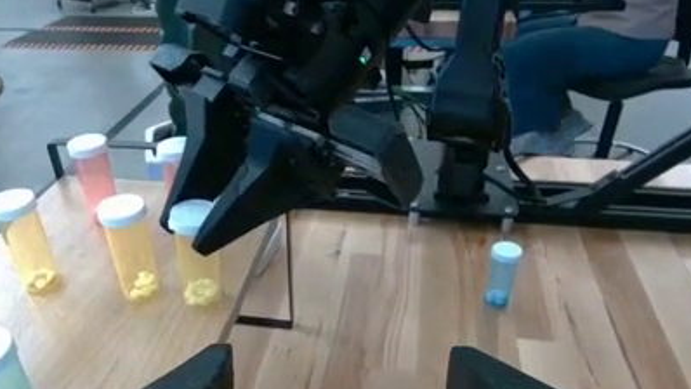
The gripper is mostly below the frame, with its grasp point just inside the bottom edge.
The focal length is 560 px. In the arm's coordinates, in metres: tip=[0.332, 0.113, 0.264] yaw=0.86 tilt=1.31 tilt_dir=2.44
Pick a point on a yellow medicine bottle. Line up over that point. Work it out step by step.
Yellow medicine bottle: pixel (13, 207)
Where the gripper would land: below the picture
Offset right in the picture ~ -0.179 m
Offset up in the picture ~ 0.208 m
Picture right, in the arm's axes = (cos(yaw), sin(yaw)) = (cos(0.86), sin(0.86)) = (0.652, 0.758)
Picture up, in the arm's axes = (-sin(yaw), cos(yaw)) = (-0.758, 0.652)
Move = offset right * picture right + offset up * picture up = -0.179 * (0.652, 0.758) + 0.208 * (-0.758, 0.652) = (-0.274, 0.000) m
Target = tip + move = (0.332, 0.113) + (-0.274, 0.000) = (0.058, 0.113) m
Distance to move = sqrt((-0.274)**2 + 0.000**2) = 0.274 m
Lined up already (within 0.02 m)? 0.274 >= 0.02, so no
